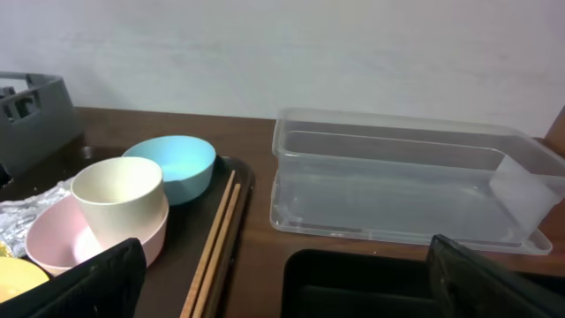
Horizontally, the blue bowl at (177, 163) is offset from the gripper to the left.
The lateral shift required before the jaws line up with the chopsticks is 6.5 centimetres to the left.
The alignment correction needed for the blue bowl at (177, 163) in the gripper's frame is 15.4 centimetres to the left and 11.4 centimetres down.
